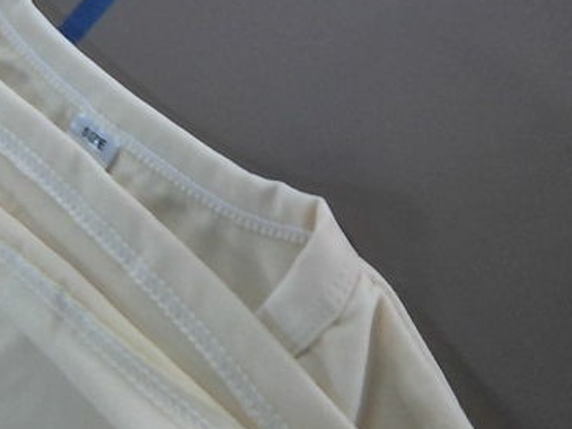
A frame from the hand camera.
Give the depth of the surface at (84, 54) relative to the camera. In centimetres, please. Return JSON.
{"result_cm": 24.0}

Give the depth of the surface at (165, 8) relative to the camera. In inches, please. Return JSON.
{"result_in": 9.2}

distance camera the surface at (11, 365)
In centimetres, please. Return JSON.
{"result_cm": 23.4}

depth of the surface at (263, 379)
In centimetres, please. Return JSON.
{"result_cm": 20.9}

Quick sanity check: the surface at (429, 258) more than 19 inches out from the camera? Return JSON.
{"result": false}

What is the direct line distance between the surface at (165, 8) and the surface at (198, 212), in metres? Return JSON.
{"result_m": 0.069}

